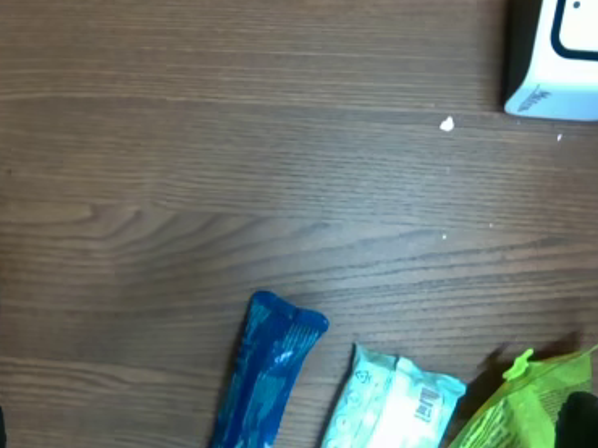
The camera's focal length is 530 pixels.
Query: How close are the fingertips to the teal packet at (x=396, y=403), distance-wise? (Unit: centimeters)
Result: About 30.4cm
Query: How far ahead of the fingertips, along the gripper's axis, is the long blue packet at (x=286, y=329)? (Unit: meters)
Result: About 0.239m
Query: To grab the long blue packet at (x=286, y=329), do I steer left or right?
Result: Right
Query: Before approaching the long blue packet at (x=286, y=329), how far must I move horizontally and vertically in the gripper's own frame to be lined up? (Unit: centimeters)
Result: Right: 1.0cm, down: 15.4cm
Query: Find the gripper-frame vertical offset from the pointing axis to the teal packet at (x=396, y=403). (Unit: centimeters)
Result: Down: 19.9cm
